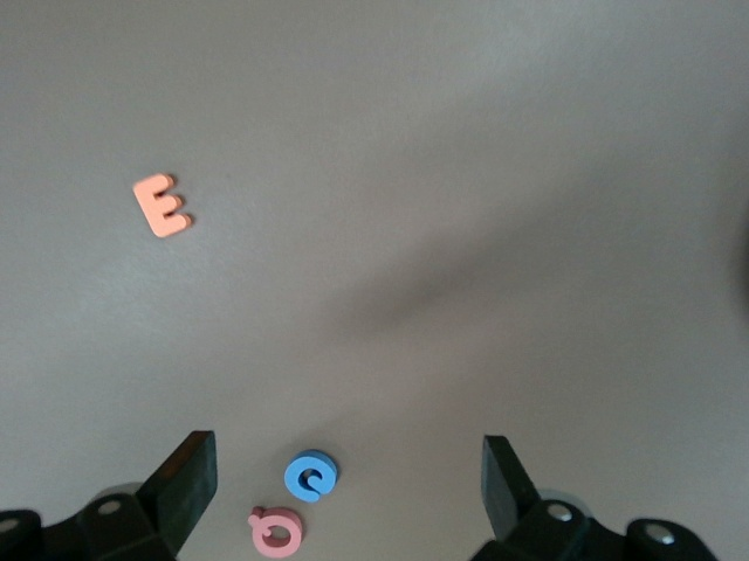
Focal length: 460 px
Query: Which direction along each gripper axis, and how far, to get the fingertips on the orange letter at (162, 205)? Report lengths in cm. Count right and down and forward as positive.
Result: (-11.0, -9.9, 9.5)
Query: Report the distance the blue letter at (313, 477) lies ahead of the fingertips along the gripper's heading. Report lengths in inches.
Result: 4.6
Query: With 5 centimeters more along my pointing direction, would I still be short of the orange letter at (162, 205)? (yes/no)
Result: Yes
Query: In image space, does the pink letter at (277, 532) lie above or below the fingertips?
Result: Below
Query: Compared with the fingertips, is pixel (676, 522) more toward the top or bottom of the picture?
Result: Bottom
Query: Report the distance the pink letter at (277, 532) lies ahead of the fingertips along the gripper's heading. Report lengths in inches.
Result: 5.1
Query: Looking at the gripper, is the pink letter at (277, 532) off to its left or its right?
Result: left
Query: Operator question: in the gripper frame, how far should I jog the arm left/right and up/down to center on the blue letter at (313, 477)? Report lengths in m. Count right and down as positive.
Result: (-0.031, 0.071)
